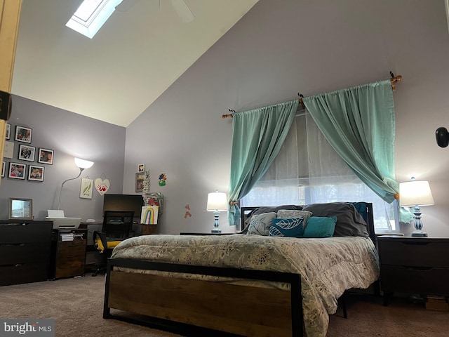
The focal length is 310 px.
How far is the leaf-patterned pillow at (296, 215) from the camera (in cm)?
321.5
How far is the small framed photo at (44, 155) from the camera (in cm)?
449.2
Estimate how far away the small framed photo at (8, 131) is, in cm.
410.9
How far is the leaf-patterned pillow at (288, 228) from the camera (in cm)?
300.8
